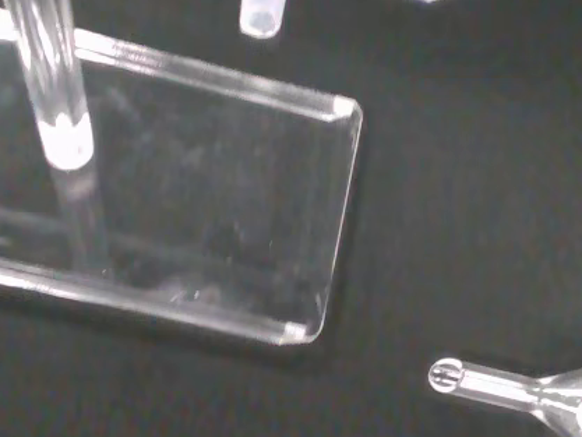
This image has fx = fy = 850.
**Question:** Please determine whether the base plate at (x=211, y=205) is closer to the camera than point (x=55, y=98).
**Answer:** No.

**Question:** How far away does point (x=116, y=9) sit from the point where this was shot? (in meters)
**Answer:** Depth: 0.337 meters.

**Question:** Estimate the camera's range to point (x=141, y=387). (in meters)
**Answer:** Somewhere near 0.283 meters.

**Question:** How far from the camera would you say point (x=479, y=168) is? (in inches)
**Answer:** Point (x=479, y=168) sits about 13.0 inches away.

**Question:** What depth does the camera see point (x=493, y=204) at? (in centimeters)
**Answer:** Point (x=493, y=204) sits about 32.6 centimeters away.

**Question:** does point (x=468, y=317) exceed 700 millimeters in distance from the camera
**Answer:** No.

